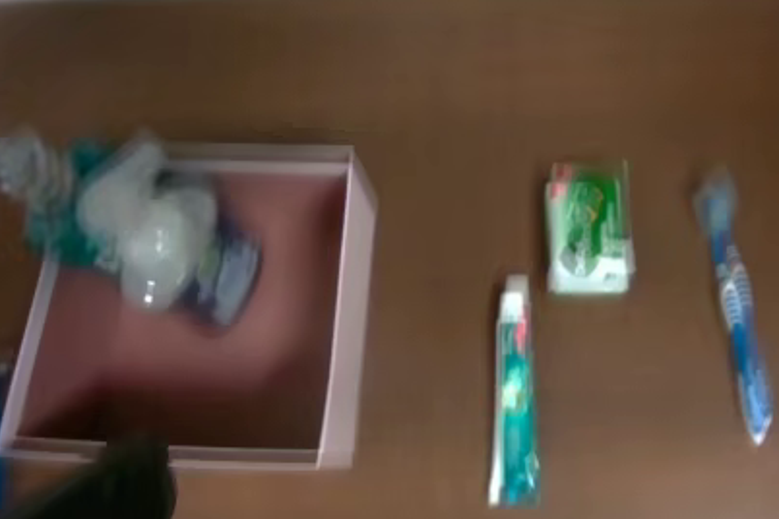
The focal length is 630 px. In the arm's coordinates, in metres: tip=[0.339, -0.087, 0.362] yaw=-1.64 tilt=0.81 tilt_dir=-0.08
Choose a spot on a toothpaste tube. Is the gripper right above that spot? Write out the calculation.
Toothpaste tube: at (514, 442)
Where the gripper would land: (466, 485)
Error right in the image: about 0.033 m
Error up in the image: about 0.027 m
Image right, in the arm's axes = (cos(yaw), sin(yaw)) = (cos(-1.64), sin(-1.64)) = (-0.069, -0.998)
Image up, in the arm's axes = (-sin(yaw), cos(yaw)) = (0.998, -0.069)
Move = error right * image right + error up * image up = 0.033 * (-0.069, -0.998) + 0.027 * (0.998, -0.069) = (0.025, -0.035) m
New position = tip + move = (0.339, -0.087) + (0.025, -0.035) = (0.364, -0.122) m
Distance to move = sqrt(0.025^2 + (-0.035)^2) = 0.043 m
Lined up (within 0.02 m)? 0.043 >= 0.02, so no
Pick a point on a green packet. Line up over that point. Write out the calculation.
Green packet: at (588, 188)
Where the gripper would land: (466, 485)
Error right in the image: about 0.091 m
Error up in the image: about 0.212 m
Image right, in the arm's axes = (cos(yaw), sin(yaw)) = (cos(-1.64), sin(-1.64)) = (-0.069, -0.998)
Image up, in the arm's axes = (-sin(yaw), cos(yaw)) = (0.998, -0.069)
Move = error right * image right + error up * image up = 0.091 * (-0.069, -0.998) + 0.212 * (0.998, -0.069) = (0.205, -0.105) m
New position = tip + move = (0.339, -0.087) + (0.205, -0.105) = (0.544, -0.192) m
Distance to move = sqrt(0.205^2 + (-0.105)^2) = 0.230 m
Already lined up (within 0.02 m)? 0.230 >= 0.02, so no
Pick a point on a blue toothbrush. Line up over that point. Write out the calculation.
Blue toothbrush: at (717, 192)
Where the gripper would land: (466, 485)
Error right in the image: about 0.192 m
Error up in the image: about 0.212 m
Image right, in the arm's axes = (cos(yaw), sin(yaw)) = (cos(-1.64), sin(-1.64)) = (-0.069, -0.998)
Image up, in the arm's axes = (-sin(yaw), cos(yaw)) = (0.998, -0.069)
Move = error right * image right + error up * image up = 0.192 * (-0.069, -0.998) + 0.212 * (0.998, -0.069) = (0.198, -0.206) m
New position = tip + move = (0.339, -0.087) + (0.198, -0.206) = (0.537, -0.293) m
Distance to move = sqrt(0.198^2 + (-0.206)^2) = 0.286 m
Already lined up (within 0.02 m)? 0.286 >= 0.02, so no
